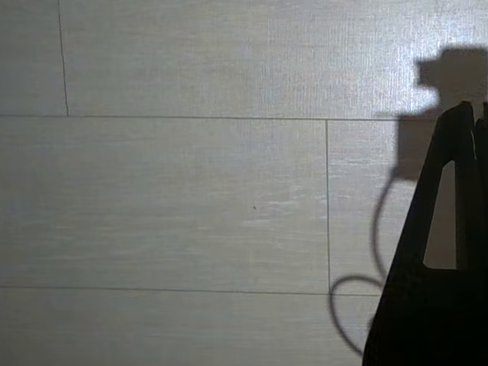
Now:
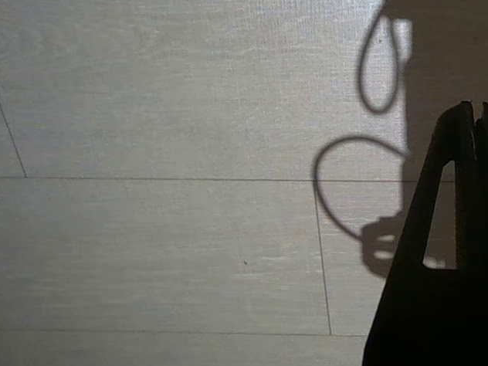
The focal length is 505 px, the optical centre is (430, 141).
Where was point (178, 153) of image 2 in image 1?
[209, 92]
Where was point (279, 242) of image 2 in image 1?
[289, 184]
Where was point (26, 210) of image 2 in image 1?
[59, 150]
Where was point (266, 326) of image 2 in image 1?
[266, 282]
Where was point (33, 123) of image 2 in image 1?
[86, 63]
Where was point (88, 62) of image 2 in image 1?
[146, 7]
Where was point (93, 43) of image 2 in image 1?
out of view
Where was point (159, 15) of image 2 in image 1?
out of view
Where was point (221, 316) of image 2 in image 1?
[224, 271]
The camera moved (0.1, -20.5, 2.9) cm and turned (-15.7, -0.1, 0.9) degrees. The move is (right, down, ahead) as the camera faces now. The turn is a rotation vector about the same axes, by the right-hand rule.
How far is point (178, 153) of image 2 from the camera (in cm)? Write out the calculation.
Match in image 1: (209, 92)
Lens distortion: small
Without the rotation = (209, 92) rotated by (15.7, 0.1, -0.9) degrees = (193, -51)
Disparity in y = -51 − 153 = -204 px
Pixels from centre = -51 − 141 = -192 px
Depth = (focal length × move down − pixels from centre × move ahead) / disparity = (505 × (-20.5) − (-192) × 2.9) / (-204) = (-10352.5 − (-556.8)) / (-204) = -9795.7 / (-204) = 48.0 cm
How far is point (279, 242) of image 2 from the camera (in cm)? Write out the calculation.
Match in image 1: (289, 184)
Lens distortion: small
Without the rotation = (289, 184) rotated by (15.7, 0.1, -0.9) degrees = (288, 47)
Disparity in y = 47 − 242 = -195 px
Pixels from centre = 47 − 141 = -94 px
Depth = (focal length × move down − pixels from centre × move ahead) / disparity = (505 × (-20.5) − (-94) × 2.9) / (-195) = (-10352.5 − (-272.6)) / (-195) = -10079.9 / (-195) = 51.7 cm
